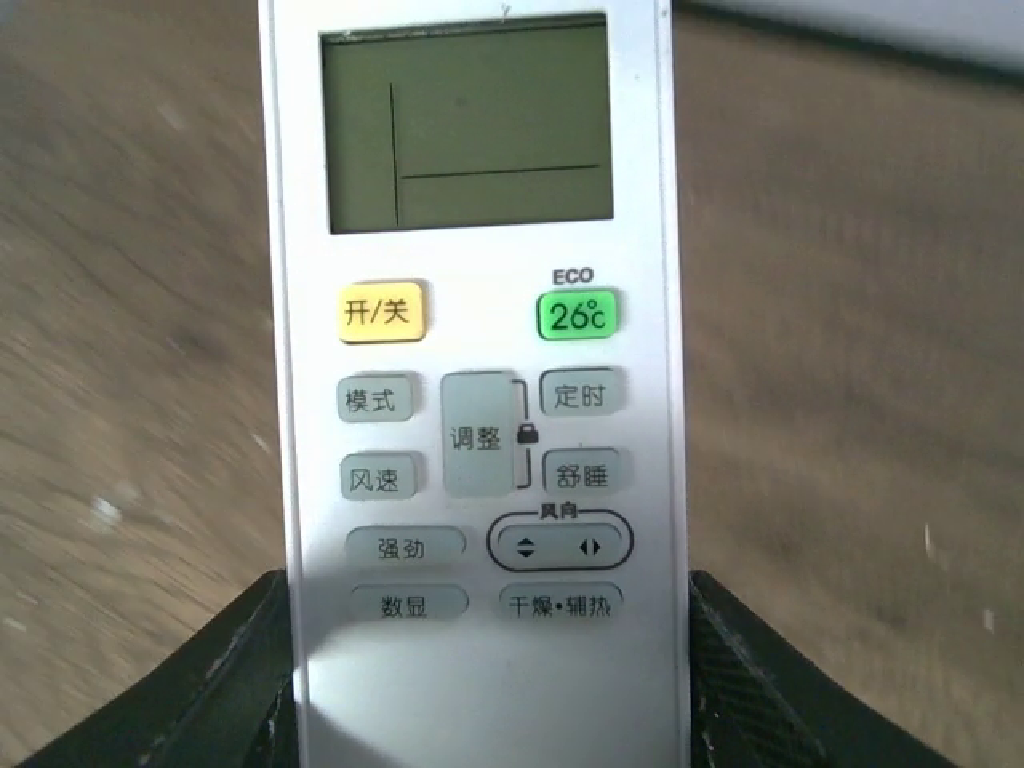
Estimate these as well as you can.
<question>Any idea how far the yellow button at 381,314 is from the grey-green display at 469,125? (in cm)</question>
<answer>2.8 centimeters</answer>
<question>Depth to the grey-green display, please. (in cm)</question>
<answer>8.4 centimeters</answer>
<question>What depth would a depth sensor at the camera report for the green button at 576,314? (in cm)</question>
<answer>8.4 centimeters</answer>
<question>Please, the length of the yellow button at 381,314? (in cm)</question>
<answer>1.2 centimeters</answer>
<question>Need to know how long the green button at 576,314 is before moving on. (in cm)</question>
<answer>1.0 centimeters</answer>
